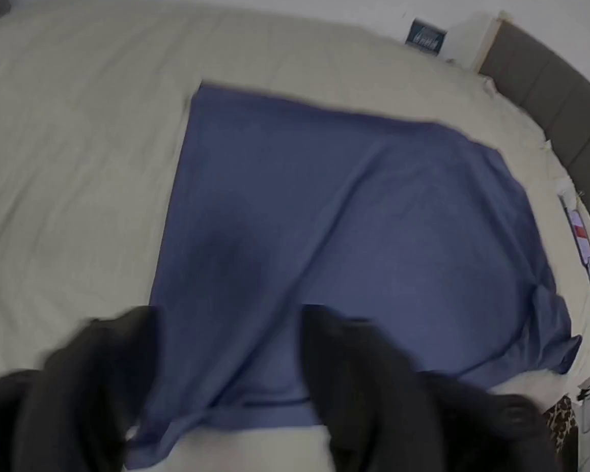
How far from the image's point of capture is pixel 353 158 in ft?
1.27

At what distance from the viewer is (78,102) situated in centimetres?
30.6

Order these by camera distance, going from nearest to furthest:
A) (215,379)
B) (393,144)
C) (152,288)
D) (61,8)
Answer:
(215,379) < (152,288) < (393,144) < (61,8)

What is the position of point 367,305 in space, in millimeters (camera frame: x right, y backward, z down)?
(74, -286, 70)

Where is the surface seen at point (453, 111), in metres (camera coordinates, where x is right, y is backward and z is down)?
(0.409, -0.612, -0.278)

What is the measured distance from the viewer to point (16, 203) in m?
0.21

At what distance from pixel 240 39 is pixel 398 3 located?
75.5 cm

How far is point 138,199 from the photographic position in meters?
0.27

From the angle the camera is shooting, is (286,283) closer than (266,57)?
Yes

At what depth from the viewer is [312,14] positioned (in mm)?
865

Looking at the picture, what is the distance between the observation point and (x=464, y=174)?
0.45m

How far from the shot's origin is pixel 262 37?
0.58 m

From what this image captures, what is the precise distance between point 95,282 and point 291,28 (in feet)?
2.68

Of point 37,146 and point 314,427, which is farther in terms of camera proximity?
point 37,146

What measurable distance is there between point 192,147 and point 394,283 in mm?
283

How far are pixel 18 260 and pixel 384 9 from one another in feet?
4.20

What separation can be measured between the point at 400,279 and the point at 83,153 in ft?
1.30

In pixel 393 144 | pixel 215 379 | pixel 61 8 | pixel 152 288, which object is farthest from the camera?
pixel 61 8

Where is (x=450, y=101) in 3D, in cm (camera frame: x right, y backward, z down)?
(42.9, -64.8, -32.4)

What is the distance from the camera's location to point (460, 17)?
863 mm

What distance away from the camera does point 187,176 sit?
297 mm

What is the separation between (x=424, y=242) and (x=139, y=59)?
1.822 feet

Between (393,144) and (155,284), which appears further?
(393,144)
